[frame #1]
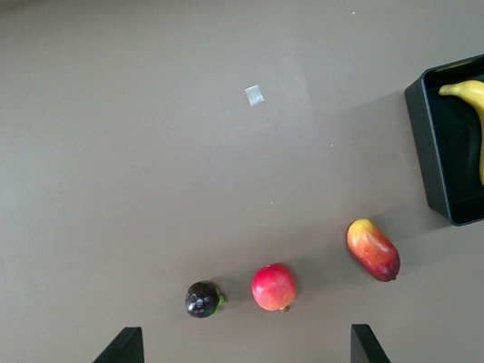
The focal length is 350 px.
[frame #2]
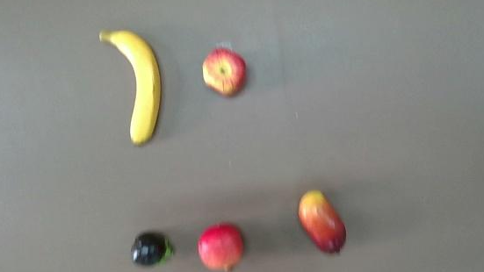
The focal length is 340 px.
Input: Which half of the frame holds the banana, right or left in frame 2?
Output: Left.
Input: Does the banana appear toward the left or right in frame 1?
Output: Right.
